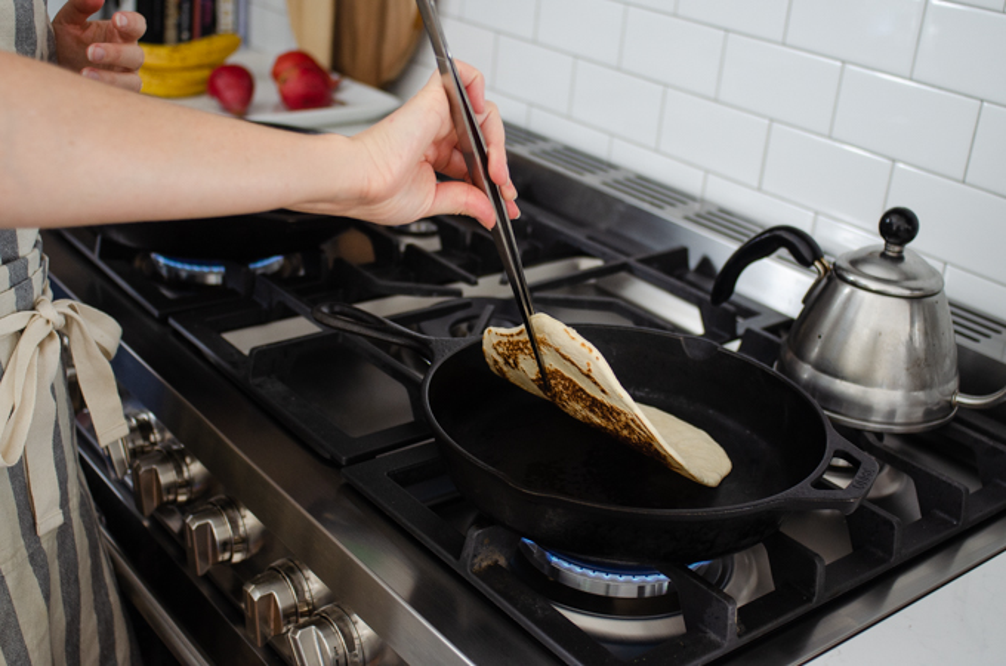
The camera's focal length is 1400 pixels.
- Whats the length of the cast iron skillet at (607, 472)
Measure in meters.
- 0.43 m
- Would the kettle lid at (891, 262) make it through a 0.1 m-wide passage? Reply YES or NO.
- YES
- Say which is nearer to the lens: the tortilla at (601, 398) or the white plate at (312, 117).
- the tortilla
